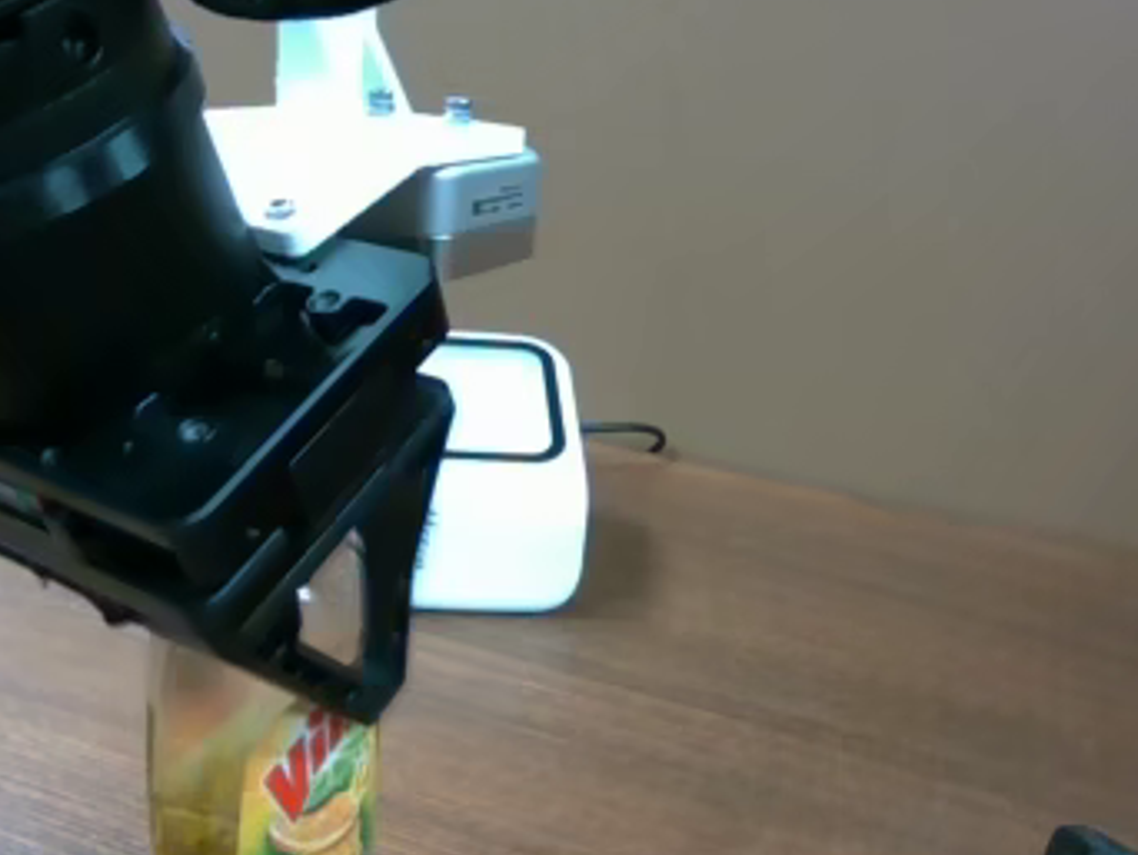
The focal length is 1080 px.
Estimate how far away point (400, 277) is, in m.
0.177
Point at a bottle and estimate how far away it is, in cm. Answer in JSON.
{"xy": [261, 763], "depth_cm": 23.6}
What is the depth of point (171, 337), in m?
0.159
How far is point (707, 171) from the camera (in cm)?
57.2
